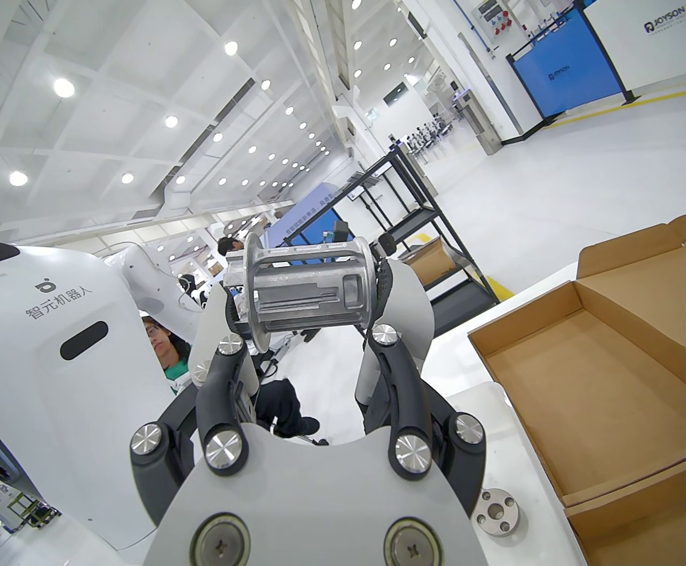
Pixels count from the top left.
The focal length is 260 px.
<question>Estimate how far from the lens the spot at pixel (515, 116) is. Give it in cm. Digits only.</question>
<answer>345.2</answer>
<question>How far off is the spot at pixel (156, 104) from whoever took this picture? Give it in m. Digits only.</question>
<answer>3.081</answer>
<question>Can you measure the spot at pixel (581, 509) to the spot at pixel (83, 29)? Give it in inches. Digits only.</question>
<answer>146.7</answer>
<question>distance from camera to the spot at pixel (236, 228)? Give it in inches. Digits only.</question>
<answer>207.4</answer>
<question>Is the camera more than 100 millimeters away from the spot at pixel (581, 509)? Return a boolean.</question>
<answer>True</answer>
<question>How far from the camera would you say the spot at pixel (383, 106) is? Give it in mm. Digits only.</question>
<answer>5037</answer>
